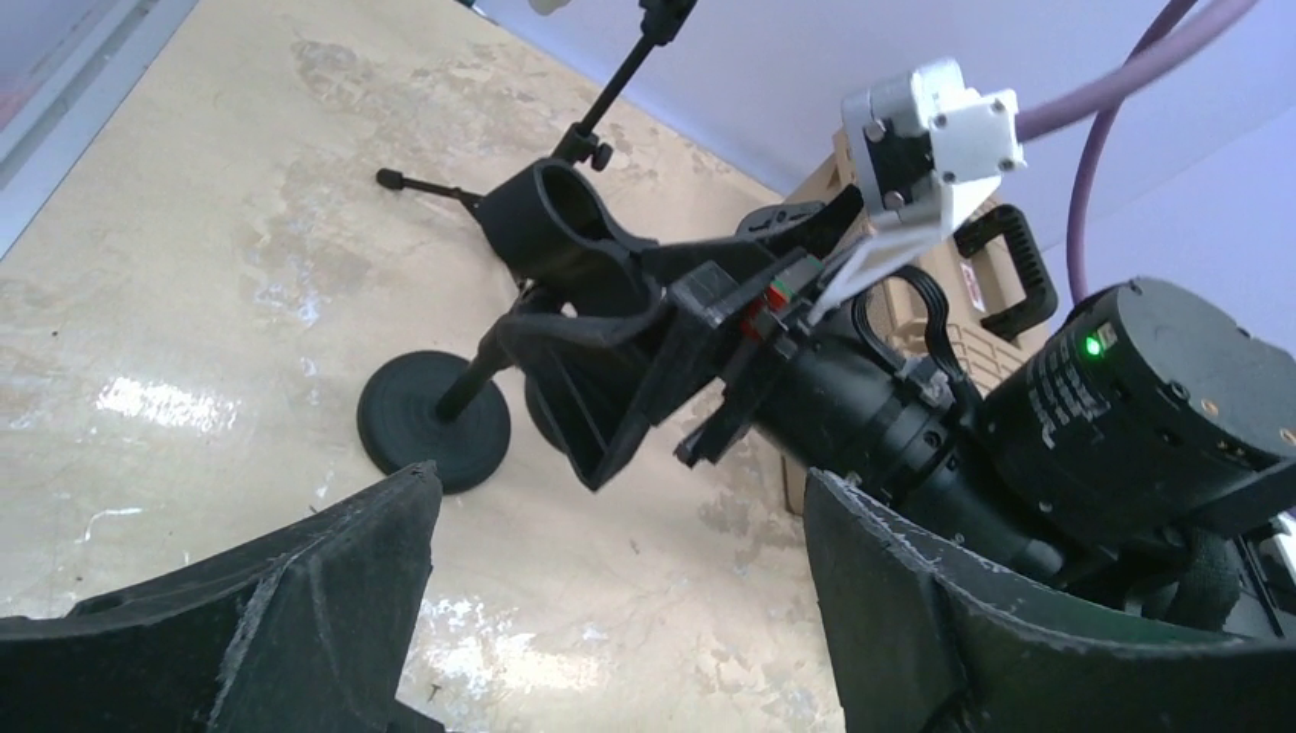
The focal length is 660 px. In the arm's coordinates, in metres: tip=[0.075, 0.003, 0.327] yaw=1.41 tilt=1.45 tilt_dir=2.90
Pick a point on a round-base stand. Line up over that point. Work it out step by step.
Round-base stand: pixel (407, 435)
Spot straight below the gripper: (328, 675)
Error right in the picture: about 0.009 m
Error up in the picture: about 0.149 m
Picture right, in the arm's axes = (cos(yaw), sin(yaw)) = (cos(1.41), sin(1.41)) = (0.160, 0.987)
Picture up, in the arm's axes = (-sin(yaw), cos(yaw)) = (-0.987, 0.160)
Move = error right * picture right + error up * picture up = 0.009 * (0.160, 0.987) + 0.149 * (-0.987, 0.160) = (-0.146, 0.033) m
Target = tip + move = (0.075, 0.003) + (-0.146, 0.033) = (-0.071, 0.036) m
Distance to move = sqrt((-0.146)^2 + 0.033^2) = 0.150 m
Lined up to begin with (within 0.02 m)? 0.150 >= 0.02, so no
